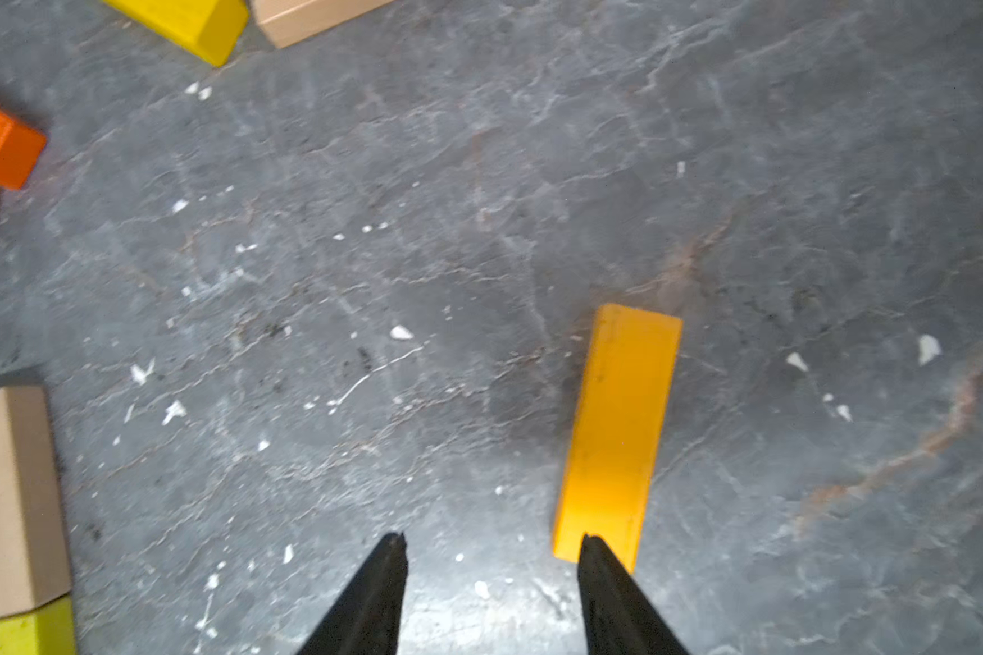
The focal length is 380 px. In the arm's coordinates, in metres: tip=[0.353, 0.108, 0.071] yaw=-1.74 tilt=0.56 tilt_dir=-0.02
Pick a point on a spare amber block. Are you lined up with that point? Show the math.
Spare amber block: pixel (617, 431)
Going straight down, the gripper lands at: (514, 481)
Gap right in the image ≈ 0.039 m
Gap up in the image ≈ 0.022 m
Image right, in the arm's axes = (cos(yaw), sin(yaw)) = (cos(-1.74), sin(-1.74)) = (-0.168, -0.986)
Image up, in the arm's axes = (-sin(yaw), cos(yaw)) = (0.986, -0.168)
Move = gap right · image right + gap up · image up = 0.039 · (-0.168, -0.986) + 0.022 · (0.986, -0.168) = (0.015, -0.042) m
New position = tip + move = (0.353, 0.108) + (0.015, -0.042) = (0.368, 0.066) m
Length of the move = √(0.015² + (-0.042)²) = 0.045 m
Lined up (within 0.02 m)? 0.045 ≥ 0.02, so no
